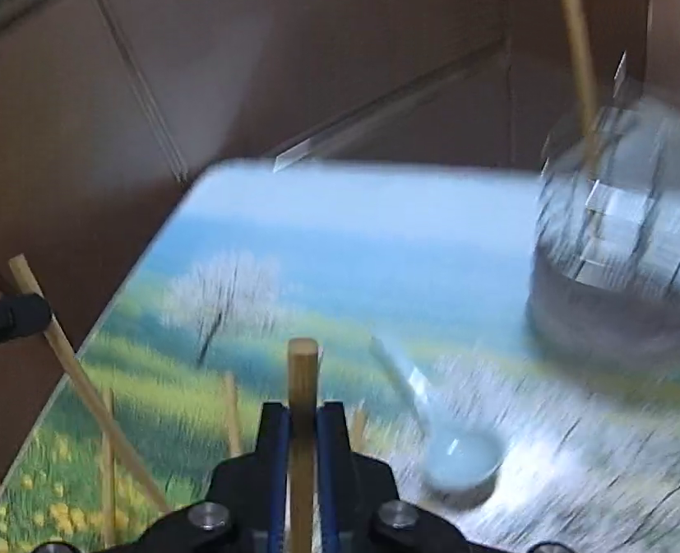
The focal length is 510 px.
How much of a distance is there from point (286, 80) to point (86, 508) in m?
0.502

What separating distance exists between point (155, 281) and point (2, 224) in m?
0.199

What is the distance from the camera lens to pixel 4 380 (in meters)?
0.555

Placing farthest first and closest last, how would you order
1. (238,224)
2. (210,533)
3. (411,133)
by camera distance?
(411,133) > (238,224) > (210,533)

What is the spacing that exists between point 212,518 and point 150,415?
322 mm

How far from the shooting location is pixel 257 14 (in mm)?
507

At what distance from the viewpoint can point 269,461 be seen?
9.2 centimetres

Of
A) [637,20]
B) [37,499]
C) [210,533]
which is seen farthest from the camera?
[637,20]

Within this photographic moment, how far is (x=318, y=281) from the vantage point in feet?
1.382

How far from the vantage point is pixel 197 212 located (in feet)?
1.717

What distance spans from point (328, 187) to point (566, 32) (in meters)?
0.666

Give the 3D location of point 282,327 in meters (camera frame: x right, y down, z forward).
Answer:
(-0.045, 0.040, 0.395)

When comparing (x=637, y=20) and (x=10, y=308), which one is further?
(x=637, y=20)

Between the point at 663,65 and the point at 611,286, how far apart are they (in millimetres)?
1150

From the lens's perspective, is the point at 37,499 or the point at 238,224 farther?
the point at 238,224

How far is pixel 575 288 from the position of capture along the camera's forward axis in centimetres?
28.4

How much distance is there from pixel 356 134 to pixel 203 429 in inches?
18.52

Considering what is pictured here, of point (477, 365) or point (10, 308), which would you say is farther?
point (477, 365)

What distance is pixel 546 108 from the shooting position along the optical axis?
90.2 centimetres

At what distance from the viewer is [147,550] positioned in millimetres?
63

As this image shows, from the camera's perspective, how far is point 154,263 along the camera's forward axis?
48.2 cm

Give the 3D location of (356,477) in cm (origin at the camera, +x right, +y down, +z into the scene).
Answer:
(0.3, 3.7, 8.8)

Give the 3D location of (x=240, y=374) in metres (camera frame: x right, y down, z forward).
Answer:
(-0.075, 0.074, 0.372)
